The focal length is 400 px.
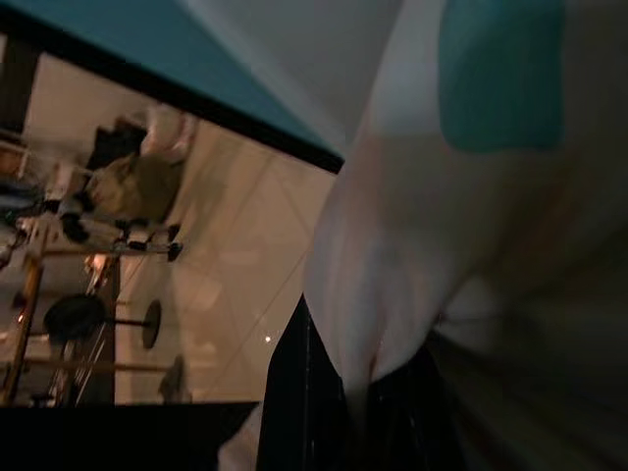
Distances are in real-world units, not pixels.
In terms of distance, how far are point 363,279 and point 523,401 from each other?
0.05 m

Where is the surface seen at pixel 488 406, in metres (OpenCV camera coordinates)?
(0.035, 0.036, 0.082)

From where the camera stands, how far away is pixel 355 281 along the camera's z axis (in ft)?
0.23

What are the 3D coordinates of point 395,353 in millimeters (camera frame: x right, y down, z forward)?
(14, 21, 70)

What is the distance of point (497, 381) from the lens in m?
0.08

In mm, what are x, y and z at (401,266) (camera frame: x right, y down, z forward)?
(15, 6, 71)

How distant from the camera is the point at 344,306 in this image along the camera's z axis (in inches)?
2.76

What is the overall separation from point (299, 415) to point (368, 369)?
0.01m

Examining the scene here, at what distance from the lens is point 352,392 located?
6.9 centimetres

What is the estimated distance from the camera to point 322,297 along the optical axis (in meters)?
0.07

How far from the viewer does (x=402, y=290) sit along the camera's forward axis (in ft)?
0.23

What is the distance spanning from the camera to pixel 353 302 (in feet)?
0.23

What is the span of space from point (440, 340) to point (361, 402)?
0.02 metres

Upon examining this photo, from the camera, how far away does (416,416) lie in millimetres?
65

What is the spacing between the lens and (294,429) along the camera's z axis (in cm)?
6.4
